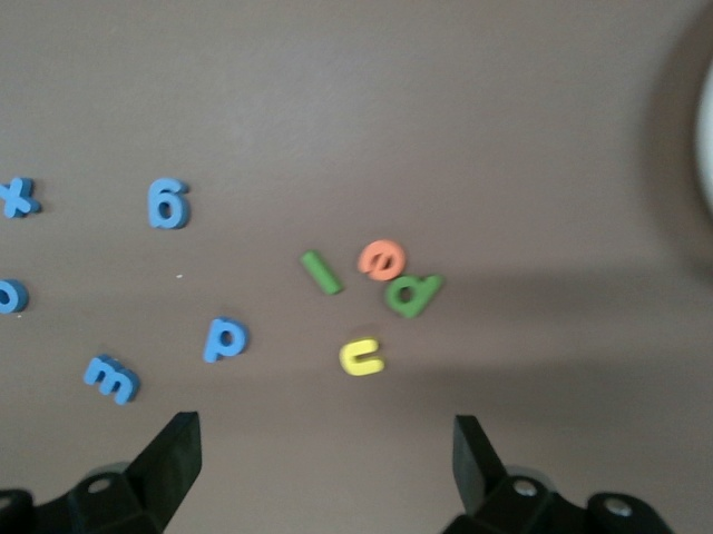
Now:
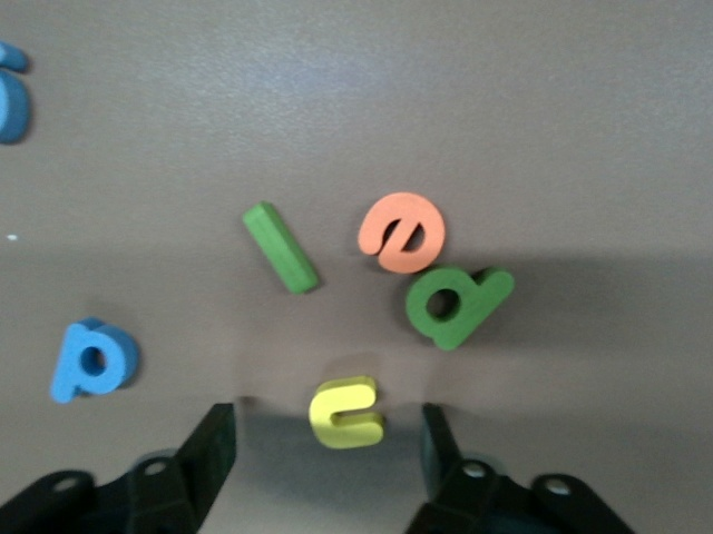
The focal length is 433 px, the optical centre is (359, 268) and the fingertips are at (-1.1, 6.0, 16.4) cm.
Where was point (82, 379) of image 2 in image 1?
[221, 349]
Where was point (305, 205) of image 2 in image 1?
[332, 249]
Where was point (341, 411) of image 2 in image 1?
[358, 355]
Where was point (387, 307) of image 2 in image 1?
[378, 298]
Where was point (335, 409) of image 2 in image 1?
[354, 354]
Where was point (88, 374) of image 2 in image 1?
[224, 345]
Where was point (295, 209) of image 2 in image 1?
[327, 251]
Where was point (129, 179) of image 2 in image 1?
[241, 241]
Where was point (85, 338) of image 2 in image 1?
[221, 326]
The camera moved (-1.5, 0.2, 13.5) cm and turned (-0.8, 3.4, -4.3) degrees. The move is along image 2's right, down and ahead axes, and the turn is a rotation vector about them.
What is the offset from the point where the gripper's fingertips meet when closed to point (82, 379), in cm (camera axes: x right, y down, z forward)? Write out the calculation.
Match in image 1: (221, 349)
Lens distortion: small
Corrected for the turn = (221, 349) rotated by (0.8, -3.4, 4.3) degrees = (187, 333)
Parallax in x = 187 - 82 = 105 px
Pixels from centre = 187 - 359 = -172 px
Depth = (focal length * move right - pixels from centre * move ahead) / parallax = (433 * (-1.5) - (-172) * 13.5) / 105 = (-649.5 - (-2322)) / 105 = 1672.5 / 105 = 15.9 cm
Right of the camera = (x - centre x) * depth / focal length = (82 - 359) * 15.9 / 433 = -10.2 cm
Down from the camera = (y - centre y) * depth / focal length = (379 - 268) * 15.9 / 433 = 4.1 cm
Offset = (right, down, depth) - fingertips = (-10.2, 4.1, 15.9) - (-1.1, 6.0, 16.4) = (-9.1, -1.9, -0.5) cm
Between the fingers? no
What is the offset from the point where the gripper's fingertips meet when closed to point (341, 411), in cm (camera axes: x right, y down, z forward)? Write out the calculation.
Match in image 1: (358, 355)
Lens distortion: small
Corrected for the turn = (358, 355) rotated by (0.8, -3.4, 4.3) degrees = (326, 348)
Parallax in y = 348 - 411 = -63 px
Pixels from centre = 348 - 268 = 80 px
Depth = (focal length * move down - pixels from centre * move ahead) / parallax = (433 * 0.2 - 80 * 13.5) / (-63) = (86.6 - 1080) / (-63) = -993.4 / (-63) = 15.8 cm
Right of the camera = (x - centre x) * depth / focal length = (341 - 359) * 15.8 / 433 = -0.7 cm
Down from the camera = (y - centre y) * depth / focal length = (411 - 268) * 15.8 / 433 = 5.2 cm
Offset = (right, down, depth) - fingertips = (-0.7, 5.2, 15.8) - (-1.1, 6.0, 16.4) = (0.4, -0.8, -0.6) cm
Between the fingers? yes
